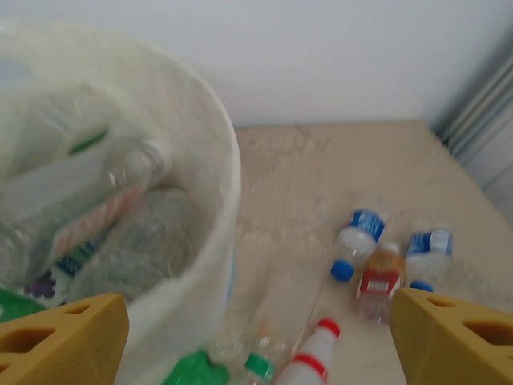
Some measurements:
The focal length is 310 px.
Does the blue cap at pixel (342, 270) lie within pixel columns width / 2 to width?
Options: no | yes
yes
Sliding a ruler held flat across the picture from its bottom edge upward, which of the blue cap at pixel (342, 270) or the red-capped white bottle at pixel (310, 364) does the ruler reach first?
Options: the red-capped white bottle | the blue cap
the red-capped white bottle
